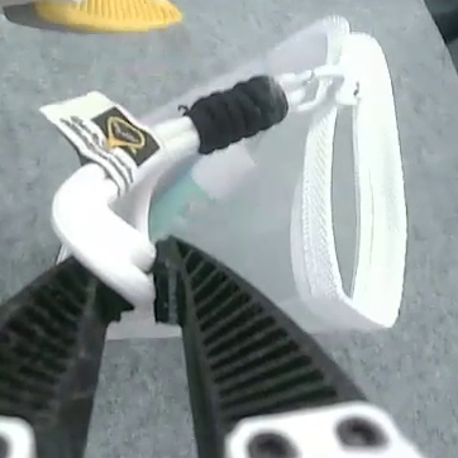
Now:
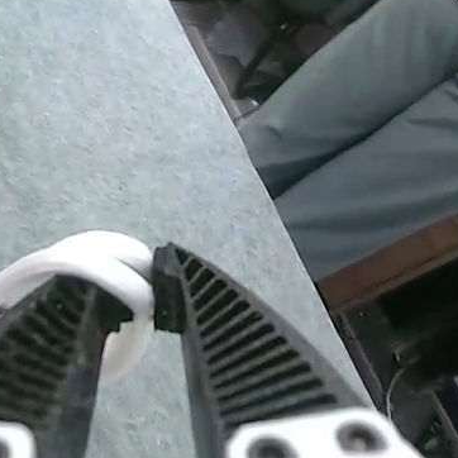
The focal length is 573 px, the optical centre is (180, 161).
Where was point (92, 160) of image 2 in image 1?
[245, 0]
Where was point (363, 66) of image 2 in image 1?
out of view
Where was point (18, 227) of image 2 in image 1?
[167, 71]
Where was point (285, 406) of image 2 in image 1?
on the gripper
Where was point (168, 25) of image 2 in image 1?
out of view
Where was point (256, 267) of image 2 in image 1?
[424, 128]
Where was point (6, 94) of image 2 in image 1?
out of view
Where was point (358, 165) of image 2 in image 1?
out of view
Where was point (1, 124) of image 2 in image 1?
out of view
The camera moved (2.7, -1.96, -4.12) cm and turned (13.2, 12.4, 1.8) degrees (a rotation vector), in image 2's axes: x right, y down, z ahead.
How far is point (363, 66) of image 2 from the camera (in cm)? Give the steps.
Same point in image 1: out of view, so can't triangulate
Estimated depth ~ 91.0 cm
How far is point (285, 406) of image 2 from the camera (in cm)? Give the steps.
Same point in image 1: it moves with the camera, so can't triangulate
Estimated depth ~ 8.4 cm
